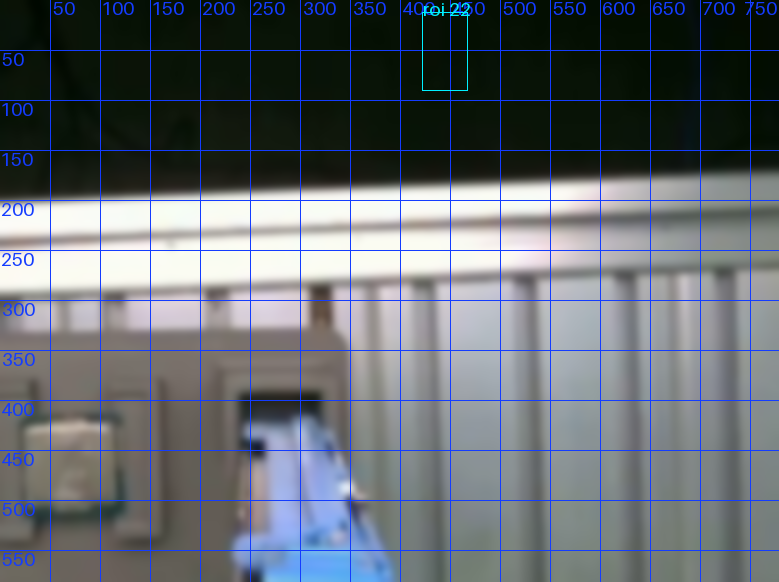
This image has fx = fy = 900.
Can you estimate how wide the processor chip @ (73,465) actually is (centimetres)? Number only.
3.5
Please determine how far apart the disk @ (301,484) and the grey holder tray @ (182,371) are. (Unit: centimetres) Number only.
14.8
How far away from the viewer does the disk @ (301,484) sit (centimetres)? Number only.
19.6
